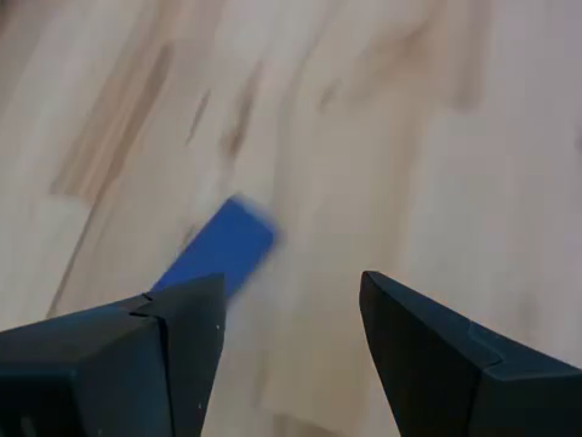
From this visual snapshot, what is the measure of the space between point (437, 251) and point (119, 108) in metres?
0.156

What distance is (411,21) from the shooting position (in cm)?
20.1

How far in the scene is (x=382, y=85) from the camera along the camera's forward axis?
0.190 m

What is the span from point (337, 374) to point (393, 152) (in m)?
0.098

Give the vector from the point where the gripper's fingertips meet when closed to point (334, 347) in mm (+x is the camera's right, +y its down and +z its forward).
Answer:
(16, 31, 46)

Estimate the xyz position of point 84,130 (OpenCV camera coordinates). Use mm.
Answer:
(-96, -41, 174)

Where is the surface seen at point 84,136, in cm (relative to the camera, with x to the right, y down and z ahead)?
(-9.6, -3.8, 17.4)

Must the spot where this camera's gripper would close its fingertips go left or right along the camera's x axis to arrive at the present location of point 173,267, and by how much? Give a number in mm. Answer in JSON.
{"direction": "left", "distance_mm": 49}

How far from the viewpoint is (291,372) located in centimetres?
15.2

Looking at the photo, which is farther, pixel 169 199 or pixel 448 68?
pixel 448 68

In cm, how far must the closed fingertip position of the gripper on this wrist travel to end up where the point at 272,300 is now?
5.2

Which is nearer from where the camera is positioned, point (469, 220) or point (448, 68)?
point (469, 220)

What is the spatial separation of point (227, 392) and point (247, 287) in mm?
41

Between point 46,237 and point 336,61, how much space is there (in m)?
0.155

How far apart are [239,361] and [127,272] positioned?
0.059 meters

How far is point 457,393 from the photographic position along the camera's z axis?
0.214ft

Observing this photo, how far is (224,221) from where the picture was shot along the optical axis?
16.4 cm

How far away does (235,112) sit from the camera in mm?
181

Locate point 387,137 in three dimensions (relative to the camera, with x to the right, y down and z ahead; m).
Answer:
(0.043, -0.036, 0.182)

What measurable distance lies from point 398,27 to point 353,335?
0.150 metres

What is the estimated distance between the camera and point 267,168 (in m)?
0.175

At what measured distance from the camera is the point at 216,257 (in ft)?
0.524

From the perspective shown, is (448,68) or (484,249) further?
(448,68)

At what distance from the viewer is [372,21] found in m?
0.200

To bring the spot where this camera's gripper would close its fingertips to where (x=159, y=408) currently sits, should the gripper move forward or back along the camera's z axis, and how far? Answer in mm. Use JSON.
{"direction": "back", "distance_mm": 54}
